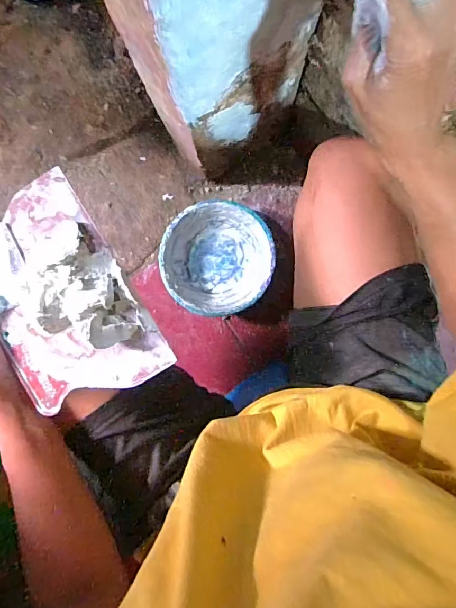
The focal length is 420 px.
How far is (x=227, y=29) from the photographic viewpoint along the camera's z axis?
34.5 centimetres

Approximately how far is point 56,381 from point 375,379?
1.144 ft

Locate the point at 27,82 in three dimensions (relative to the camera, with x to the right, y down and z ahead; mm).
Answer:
(-448, -498, 869)

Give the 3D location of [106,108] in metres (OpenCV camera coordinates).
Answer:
(-0.262, -0.423, 0.844)

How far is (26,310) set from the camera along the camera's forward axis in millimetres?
389

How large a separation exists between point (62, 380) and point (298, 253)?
326 millimetres

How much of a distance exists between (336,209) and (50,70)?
760mm

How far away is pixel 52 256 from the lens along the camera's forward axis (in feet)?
1.218

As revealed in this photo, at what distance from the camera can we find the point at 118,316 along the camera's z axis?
39.4 cm

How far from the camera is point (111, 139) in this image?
83.8cm

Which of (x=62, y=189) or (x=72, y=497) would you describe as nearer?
(x=62, y=189)

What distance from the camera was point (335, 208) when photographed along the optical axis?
508 millimetres

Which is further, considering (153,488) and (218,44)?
(153,488)

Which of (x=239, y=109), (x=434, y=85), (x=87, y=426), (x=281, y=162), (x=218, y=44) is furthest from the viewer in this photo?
(x=281, y=162)

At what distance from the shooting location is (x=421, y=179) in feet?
0.979

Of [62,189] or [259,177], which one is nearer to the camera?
[62,189]

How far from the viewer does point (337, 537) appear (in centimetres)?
27.1

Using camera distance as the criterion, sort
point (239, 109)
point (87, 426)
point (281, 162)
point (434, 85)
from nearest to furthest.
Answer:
point (434, 85) < point (87, 426) < point (239, 109) < point (281, 162)

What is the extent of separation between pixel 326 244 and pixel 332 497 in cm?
30.2

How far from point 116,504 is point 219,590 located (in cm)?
21.5

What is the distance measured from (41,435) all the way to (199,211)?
44.6 cm

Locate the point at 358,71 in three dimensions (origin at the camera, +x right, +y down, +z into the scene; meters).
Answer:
(0.084, -0.150, 0.252)

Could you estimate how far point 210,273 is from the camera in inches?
31.47
